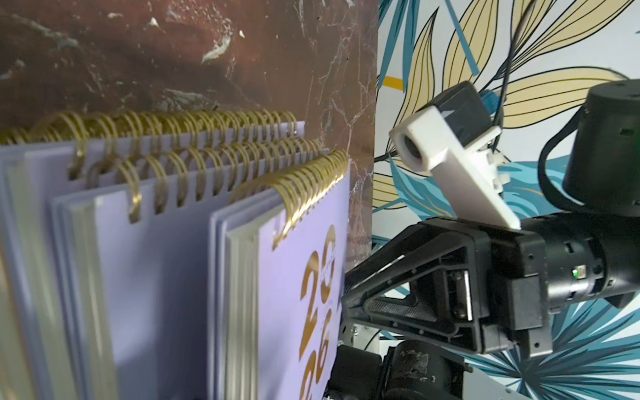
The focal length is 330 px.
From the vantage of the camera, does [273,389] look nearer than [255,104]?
Yes

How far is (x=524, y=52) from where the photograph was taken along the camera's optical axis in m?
0.553

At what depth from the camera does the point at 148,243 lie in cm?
8.1

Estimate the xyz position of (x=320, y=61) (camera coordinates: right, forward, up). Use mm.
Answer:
(-3, 349, 130)

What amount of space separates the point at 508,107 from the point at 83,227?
0.623 meters

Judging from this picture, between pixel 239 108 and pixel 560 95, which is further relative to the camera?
pixel 560 95

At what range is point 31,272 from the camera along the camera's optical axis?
0.228 feet

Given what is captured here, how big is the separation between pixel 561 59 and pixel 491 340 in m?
0.485

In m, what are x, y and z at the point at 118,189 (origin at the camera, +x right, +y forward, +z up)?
(-0.048, 0.073, 0.002)

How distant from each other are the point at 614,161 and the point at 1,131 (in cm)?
28.9

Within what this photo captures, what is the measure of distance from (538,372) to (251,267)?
2.449ft

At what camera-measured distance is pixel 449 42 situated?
0.584 meters

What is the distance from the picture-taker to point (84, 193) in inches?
2.80

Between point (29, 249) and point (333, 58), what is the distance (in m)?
0.360

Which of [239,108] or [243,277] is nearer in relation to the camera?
[243,277]

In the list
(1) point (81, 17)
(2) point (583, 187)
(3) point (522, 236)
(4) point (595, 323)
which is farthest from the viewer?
(4) point (595, 323)

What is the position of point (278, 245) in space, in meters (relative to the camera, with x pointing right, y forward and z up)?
(-0.012, 0.089, -0.012)

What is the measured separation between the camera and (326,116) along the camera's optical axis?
377 mm

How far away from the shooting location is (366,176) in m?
0.553

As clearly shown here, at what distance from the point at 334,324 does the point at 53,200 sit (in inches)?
6.84

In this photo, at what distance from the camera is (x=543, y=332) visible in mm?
195

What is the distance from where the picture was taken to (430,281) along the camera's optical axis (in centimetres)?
22.4

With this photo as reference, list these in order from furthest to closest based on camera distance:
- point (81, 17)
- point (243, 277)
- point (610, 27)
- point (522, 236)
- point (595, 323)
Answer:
1. point (595, 323)
2. point (610, 27)
3. point (522, 236)
4. point (81, 17)
5. point (243, 277)
